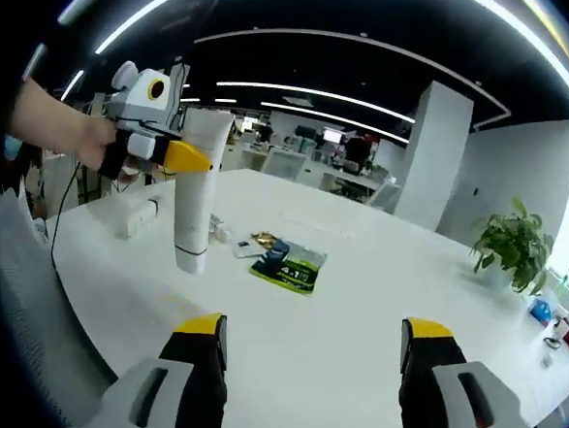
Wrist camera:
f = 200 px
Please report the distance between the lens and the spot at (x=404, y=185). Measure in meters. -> Around 2.548 m.
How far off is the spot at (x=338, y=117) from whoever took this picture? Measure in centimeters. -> Around 535.7 cm.
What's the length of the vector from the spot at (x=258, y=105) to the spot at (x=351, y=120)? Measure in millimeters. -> Around 2853 mm.
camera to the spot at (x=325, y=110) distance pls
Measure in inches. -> Around 212.2 in.
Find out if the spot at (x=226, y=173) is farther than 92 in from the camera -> No.
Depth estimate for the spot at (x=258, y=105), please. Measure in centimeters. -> Around 567.7 cm.
